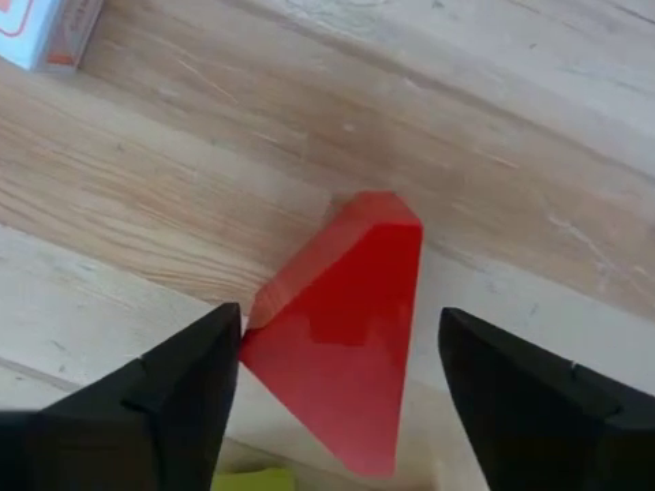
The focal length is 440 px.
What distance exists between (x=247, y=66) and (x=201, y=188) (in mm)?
34

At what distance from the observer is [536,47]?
0.358ft

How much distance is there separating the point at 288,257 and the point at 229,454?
73 mm

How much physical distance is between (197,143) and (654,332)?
140 mm

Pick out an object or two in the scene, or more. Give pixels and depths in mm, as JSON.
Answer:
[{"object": "red brick", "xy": [343, 328], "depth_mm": 99}]

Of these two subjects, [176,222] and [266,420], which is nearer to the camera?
[176,222]

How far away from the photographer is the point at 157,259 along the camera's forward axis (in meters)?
0.124

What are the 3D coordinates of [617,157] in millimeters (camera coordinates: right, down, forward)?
(74, -23, 118)

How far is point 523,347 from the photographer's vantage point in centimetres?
8.4

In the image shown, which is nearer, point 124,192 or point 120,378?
point 120,378

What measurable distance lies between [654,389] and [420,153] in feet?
0.340

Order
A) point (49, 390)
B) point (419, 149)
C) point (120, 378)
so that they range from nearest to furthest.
point (120, 378)
point (419, 149)
point (49, 390)

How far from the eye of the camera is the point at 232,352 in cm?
9.5

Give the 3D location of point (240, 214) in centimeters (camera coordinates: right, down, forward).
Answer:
(-2.4, -0.8, 12.0)

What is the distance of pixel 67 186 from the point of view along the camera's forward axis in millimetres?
116

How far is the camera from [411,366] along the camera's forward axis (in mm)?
136

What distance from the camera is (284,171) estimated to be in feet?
0.383

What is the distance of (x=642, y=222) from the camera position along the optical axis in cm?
12.3
